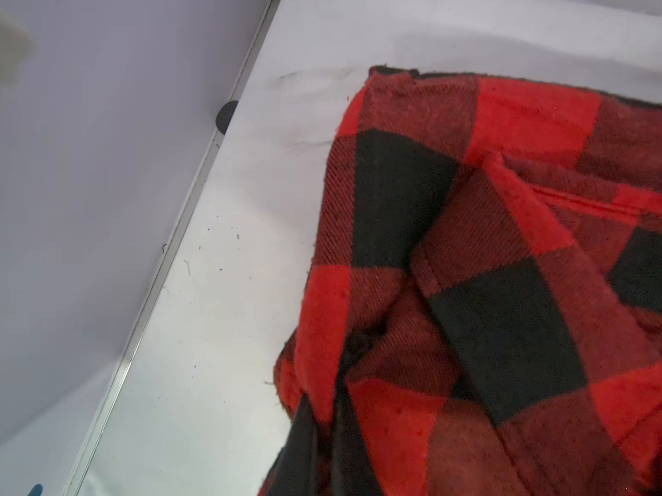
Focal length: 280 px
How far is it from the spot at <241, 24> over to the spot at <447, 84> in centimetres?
The spot at <241, 24> and the spot at <447, 84> are 17.0 centimetres apart.
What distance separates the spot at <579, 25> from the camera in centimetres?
Measured from the camera, the spot at <579, 25> is 13.1 centimetres away.
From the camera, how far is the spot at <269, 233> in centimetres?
In this image, the depth of the spot at <269, 233> is roughly 17.2 centimetres.
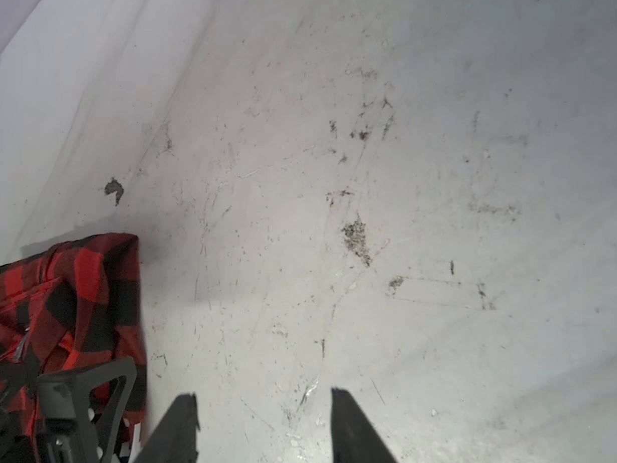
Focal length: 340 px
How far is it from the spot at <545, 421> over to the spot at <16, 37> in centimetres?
The spot at <545, 421> and the spot at <16, 37> are 67.0 centimetres apart.
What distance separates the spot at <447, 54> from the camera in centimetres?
Measured from the camera, the spot at <447, 54> is 19.9 centimetres away.
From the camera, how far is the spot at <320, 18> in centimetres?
In this image, the depth of the spot at <320, 18> is roughly 22.9 centimetres.
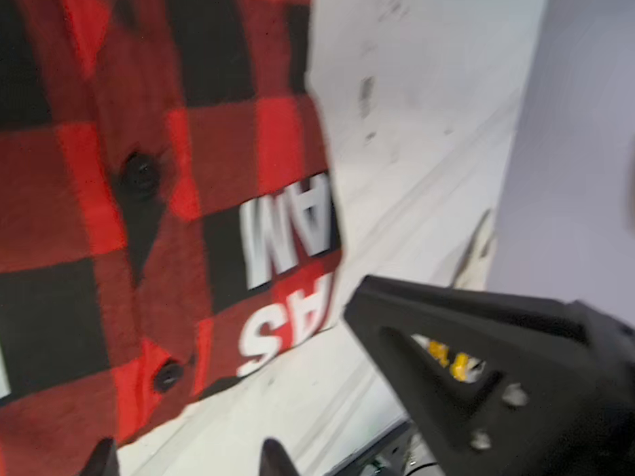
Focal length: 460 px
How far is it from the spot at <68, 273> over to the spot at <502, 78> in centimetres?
The spot at <68, 273> and the spot at <502, 78> are 52.0 centimetres apart.
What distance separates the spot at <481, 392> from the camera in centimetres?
Measured from the camera, the spot at <481, 392> is 20.0 centimetres away.
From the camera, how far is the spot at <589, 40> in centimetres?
In this image, the depth of the spot at <589, 40> is roughly 62.6 centimetres.
